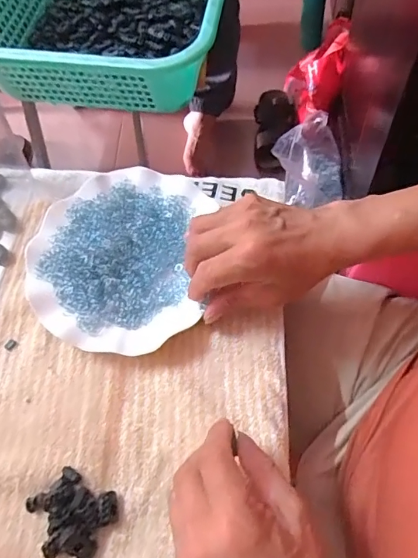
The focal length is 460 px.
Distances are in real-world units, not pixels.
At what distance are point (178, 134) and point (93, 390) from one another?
885mm

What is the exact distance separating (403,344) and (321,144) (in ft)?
1.964

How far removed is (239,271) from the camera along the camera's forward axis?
0.335 metres

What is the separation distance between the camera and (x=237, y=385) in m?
0.389

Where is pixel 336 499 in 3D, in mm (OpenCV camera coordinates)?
(109, 184, 397)

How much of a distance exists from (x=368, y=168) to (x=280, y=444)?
30.13 inches

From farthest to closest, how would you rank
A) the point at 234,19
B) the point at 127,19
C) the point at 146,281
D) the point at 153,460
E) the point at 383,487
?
the point at 234,19, the point at 127,19, the point at 146,281, the point at 153,460, the point at 383,487

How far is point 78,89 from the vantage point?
50.1 centimetres

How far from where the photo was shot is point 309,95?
968 mm

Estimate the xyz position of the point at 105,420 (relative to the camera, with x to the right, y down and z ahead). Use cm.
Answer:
(-8.3, 11.3, 38.8)

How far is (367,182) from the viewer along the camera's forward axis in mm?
984

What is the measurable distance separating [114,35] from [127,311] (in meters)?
0.369

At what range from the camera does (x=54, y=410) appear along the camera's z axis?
396mm

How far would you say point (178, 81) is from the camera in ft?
1.529

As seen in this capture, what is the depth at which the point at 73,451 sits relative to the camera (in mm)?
381

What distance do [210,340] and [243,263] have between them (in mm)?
100

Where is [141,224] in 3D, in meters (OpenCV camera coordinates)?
(-0.063, -0.053, 0.436)

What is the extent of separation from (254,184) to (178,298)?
151 millimetres

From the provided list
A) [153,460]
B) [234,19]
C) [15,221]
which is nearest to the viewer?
[153,460]

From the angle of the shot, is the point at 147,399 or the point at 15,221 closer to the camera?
the point at 147,399

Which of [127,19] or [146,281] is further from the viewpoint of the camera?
[127,19]

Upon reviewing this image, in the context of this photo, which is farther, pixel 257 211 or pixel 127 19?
pixel 127 19

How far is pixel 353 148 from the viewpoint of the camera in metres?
0.947
